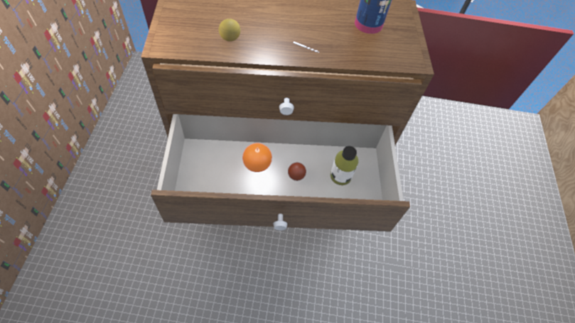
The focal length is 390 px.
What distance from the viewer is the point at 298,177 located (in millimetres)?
886

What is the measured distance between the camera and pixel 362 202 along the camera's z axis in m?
0.751

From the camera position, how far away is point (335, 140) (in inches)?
37.38

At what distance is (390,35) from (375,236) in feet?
2.081

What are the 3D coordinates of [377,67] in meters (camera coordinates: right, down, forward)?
(0.165, -0.173, 0.718)

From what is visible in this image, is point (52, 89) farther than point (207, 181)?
Yes

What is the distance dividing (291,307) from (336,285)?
14.1 centimetres

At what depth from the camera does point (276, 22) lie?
30.08 inches

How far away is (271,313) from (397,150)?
0.684 meters

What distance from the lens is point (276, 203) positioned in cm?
75.0

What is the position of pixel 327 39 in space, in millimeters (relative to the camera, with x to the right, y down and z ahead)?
(76, -234, 748)

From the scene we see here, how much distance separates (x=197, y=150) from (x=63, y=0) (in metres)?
0.577

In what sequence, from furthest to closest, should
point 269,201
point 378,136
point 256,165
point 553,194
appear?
point 553,194, point 378,136, point 256,165, point 269,201

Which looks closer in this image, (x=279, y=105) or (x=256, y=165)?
(x=279, y=105)

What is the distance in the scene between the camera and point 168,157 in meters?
0.804

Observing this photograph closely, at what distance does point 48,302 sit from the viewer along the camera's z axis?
3.369ft

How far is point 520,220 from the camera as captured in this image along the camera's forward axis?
4.090 ft
